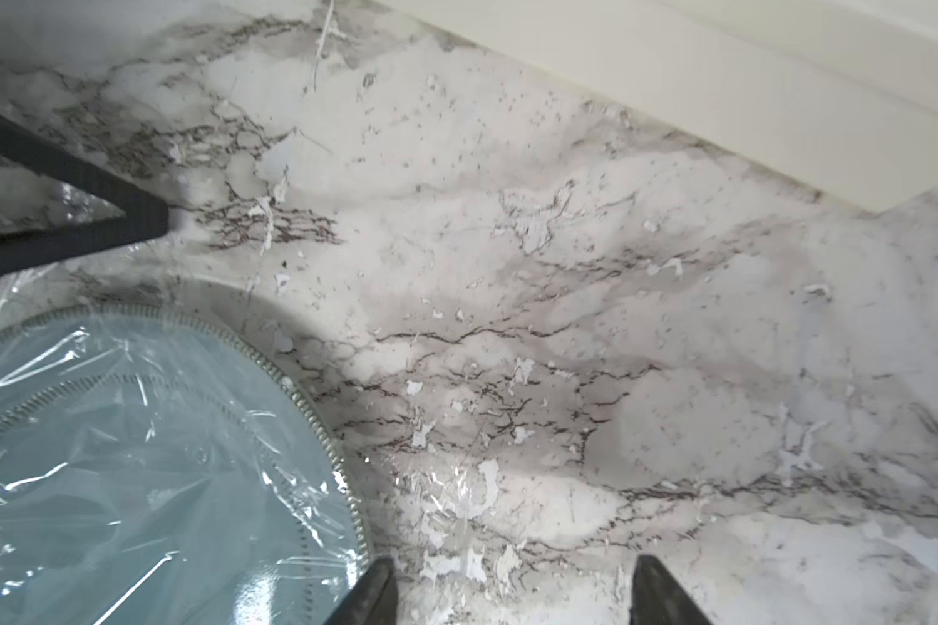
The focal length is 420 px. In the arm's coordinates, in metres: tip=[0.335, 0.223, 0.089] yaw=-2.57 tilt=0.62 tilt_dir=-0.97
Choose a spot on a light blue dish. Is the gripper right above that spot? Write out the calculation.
Light blue dish: pixel (134, 545)
Going straight down, the gripper lands at: (509, 509)
Gap right in the image ≈ -0.159 m
Gap up in the image ≈ -0.016 m
Image right, in the arm's axes = (cos(yaw), sin(yaw)) = (cos(-2.57), sin(-2.57)) = (-0.841, -0.541)
Image up, in the arm's axes = (-sin(yaw), cos(yaw)) = (0.541, -0.841)
Move = gap right × image right + gap up × image up = -0.159 × (-0.841, -0.541) + (-0.016) × (0.541, -0.841) = (0.125, 0.099) m
Target = tip + move = (0.335, 0.223) + (0.125, 0.099) = (0.460, 0.322) m
Distance to move = √(0.125² + 0.099²) = 0.159 m
Lined up (within 0.02 m)? 0.159 ≥ 0.02, so no
